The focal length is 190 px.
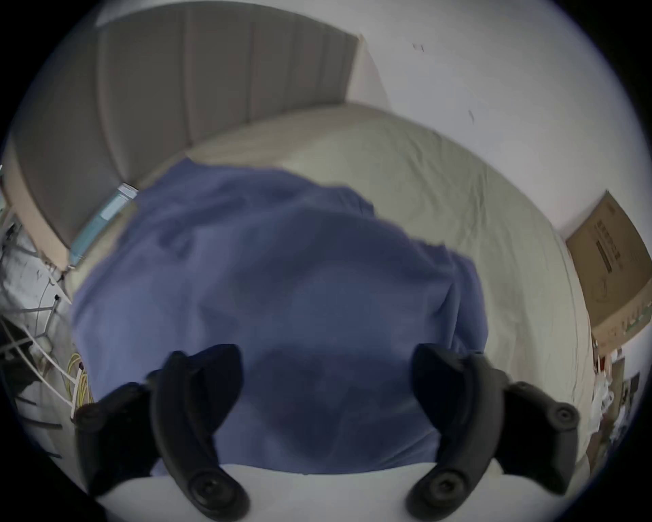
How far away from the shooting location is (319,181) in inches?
9.06

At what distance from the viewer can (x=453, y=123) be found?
598mm

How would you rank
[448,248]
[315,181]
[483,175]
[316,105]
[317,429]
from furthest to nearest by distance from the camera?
[316,105] → [483,175] → [315,181] → [448,248] → [317,429]

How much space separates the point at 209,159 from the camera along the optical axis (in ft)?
0.782

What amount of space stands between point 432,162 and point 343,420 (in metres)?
0.464

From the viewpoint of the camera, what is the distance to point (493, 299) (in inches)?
6.69

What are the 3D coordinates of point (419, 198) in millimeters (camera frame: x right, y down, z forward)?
(134, -91, 248)

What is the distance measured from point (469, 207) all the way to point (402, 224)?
183mm

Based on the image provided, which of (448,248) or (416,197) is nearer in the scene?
(448,248)

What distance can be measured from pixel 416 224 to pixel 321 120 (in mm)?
369

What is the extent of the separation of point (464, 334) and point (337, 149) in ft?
1.059

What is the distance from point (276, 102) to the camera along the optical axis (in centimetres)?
40.2

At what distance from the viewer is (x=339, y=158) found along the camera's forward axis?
0.904 ft

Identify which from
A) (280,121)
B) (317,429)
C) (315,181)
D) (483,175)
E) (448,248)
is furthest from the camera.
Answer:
(483,175)

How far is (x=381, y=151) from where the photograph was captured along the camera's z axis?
322mm

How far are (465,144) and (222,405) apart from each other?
1083 mm

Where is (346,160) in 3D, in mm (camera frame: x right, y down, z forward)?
(31, -160, 276)

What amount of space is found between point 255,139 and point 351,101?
630 millimetres

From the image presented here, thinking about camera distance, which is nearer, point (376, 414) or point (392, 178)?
point (376, 414)

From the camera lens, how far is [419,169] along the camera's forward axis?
0.307 meters

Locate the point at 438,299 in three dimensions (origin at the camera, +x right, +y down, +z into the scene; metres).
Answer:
(0.094, 0.032, 0.142)

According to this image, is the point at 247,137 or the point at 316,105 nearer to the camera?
the point at 247,137

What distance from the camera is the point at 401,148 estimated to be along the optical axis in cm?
35.9
